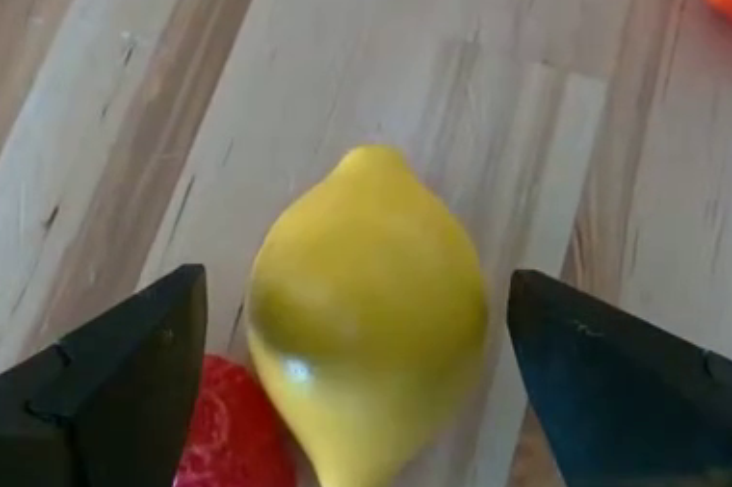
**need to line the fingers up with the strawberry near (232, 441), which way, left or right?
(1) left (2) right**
1

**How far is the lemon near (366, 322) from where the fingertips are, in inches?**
0.5 inches.

